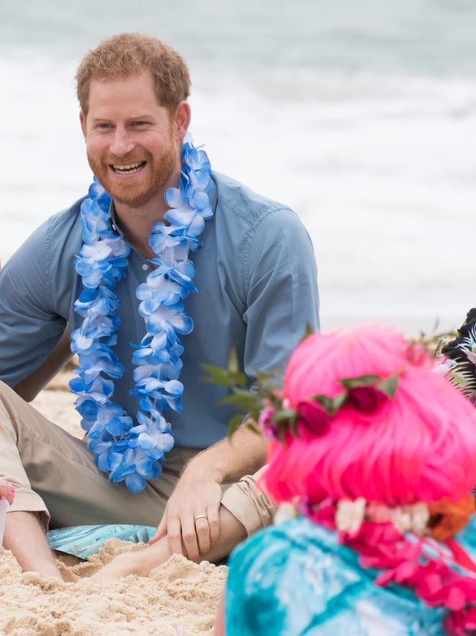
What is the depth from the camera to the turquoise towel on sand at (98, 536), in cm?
733.2
